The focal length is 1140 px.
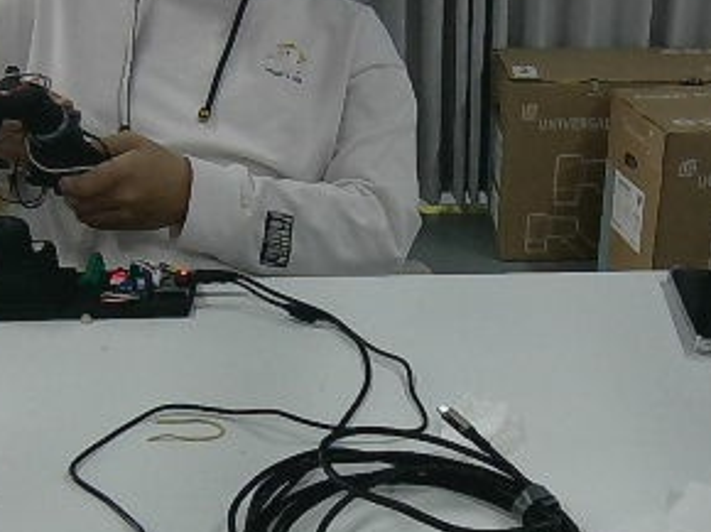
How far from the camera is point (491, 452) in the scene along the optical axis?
762mm

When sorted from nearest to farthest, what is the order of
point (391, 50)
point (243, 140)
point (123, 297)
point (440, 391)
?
point (440, 391) < point (123, 297) < point (243, 140) < point (391, 50)

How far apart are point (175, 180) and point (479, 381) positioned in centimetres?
47.4

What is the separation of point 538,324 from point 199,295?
31.1 centimetres

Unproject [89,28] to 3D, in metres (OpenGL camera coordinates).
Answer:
(-0.298, 0.264, -1.330)

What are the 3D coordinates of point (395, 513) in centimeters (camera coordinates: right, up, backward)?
(2.6, -16.0, -72.6)

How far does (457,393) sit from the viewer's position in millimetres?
873

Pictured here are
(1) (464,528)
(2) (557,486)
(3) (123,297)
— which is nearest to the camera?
(1) (464,528)

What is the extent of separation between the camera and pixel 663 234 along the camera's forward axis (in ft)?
8.24

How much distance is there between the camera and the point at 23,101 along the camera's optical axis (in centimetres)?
107.3

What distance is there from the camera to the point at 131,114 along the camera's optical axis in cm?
130.3

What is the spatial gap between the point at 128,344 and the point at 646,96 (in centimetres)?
199.8

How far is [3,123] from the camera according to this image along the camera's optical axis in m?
1.11

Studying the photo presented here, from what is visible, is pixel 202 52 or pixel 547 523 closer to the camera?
pixel 547 523

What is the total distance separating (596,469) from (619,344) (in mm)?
199

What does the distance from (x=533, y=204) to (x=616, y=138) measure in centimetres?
31.2

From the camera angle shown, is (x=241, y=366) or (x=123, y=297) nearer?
(x=241, y=366)

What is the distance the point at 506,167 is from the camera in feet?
9.66

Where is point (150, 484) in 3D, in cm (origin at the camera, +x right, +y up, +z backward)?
(-13.9, -14.8, -76.7)

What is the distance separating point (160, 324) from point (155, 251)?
10.08 inches

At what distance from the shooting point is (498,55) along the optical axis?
10.277 feet

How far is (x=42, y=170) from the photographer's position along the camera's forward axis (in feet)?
3.71

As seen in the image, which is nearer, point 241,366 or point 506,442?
point 506,442
